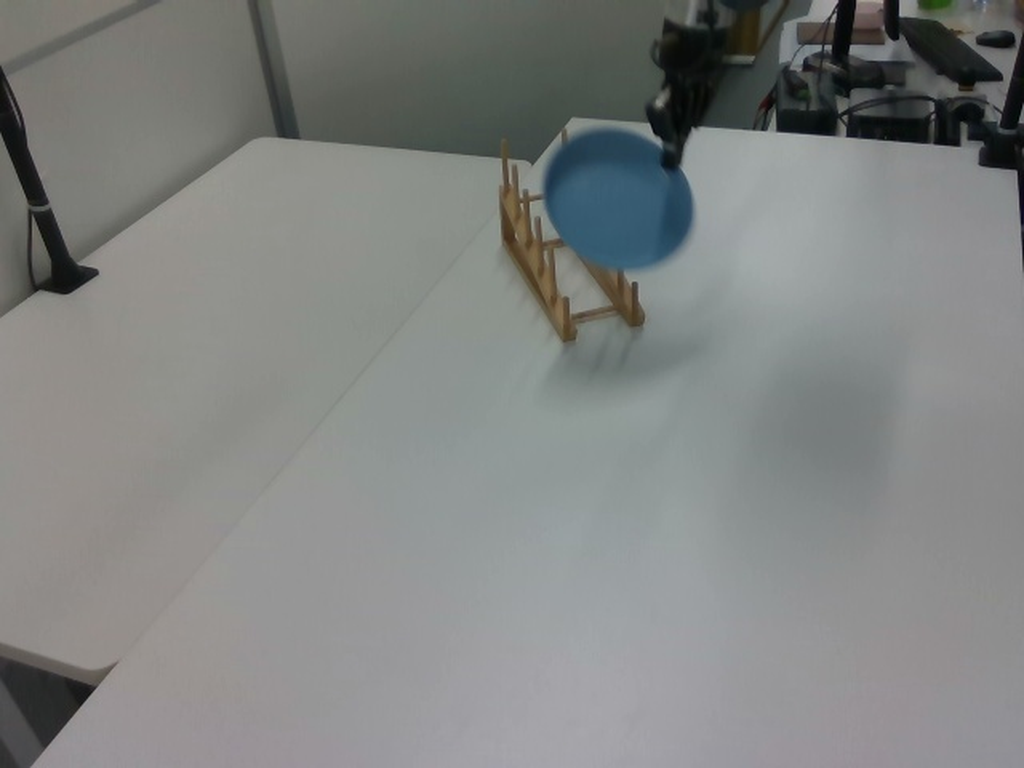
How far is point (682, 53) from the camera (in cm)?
112.7
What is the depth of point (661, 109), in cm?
115.2
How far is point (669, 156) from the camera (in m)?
1.23
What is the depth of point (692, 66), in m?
1.13
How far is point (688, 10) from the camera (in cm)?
109.2
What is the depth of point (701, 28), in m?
1.10
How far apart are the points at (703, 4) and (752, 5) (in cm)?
12.0
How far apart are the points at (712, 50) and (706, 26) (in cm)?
3.5
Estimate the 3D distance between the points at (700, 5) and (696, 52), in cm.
5.4
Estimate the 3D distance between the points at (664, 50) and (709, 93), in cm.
10.7
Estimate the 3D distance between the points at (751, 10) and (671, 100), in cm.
18.7
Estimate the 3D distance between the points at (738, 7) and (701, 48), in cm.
13.6
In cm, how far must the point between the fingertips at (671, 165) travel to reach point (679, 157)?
1.9
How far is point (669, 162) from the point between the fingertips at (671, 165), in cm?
2.0
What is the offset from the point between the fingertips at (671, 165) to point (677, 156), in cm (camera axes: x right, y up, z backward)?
0.4, 0.7, 2.2
